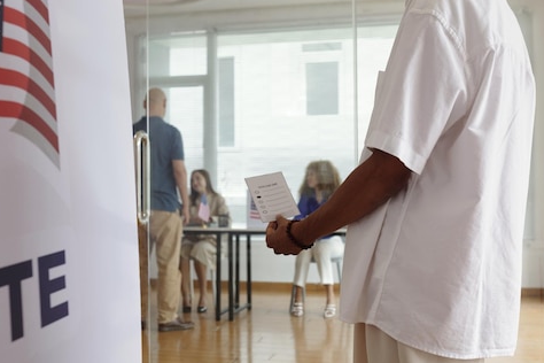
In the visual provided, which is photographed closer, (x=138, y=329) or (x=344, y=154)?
(x=138, y=329)

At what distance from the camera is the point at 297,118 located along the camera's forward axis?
5954mm

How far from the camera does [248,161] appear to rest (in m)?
6.35

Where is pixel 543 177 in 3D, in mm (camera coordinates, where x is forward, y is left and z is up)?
(7009, -2560, 38)

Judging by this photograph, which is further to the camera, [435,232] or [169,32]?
[169,32]

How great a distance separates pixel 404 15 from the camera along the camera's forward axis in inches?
48.9

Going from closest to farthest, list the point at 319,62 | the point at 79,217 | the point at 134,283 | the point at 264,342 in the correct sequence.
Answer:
the point at 79,217
the point at 134,283
the point at 264,342
the point at 319,62

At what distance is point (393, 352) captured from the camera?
4.06 ft

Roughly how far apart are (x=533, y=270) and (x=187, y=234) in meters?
3.42

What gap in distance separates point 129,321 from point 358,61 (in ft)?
19.5

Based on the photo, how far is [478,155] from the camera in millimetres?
1189

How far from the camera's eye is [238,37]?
6428mm

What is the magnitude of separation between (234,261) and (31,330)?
220 inches

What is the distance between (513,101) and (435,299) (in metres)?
0.36

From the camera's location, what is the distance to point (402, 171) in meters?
1.19

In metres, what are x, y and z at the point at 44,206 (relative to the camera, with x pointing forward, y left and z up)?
(0.77, 0.24, -0.03)

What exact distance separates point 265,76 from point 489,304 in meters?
5.14

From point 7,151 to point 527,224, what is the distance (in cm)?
696

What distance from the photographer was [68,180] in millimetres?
833

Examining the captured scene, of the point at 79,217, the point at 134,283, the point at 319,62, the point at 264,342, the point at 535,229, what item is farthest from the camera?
the point at 535,229

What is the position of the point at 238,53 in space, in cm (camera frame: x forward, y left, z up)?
(633, 29, 110)

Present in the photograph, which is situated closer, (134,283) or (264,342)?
(134,283)

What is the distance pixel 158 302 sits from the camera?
208 inches
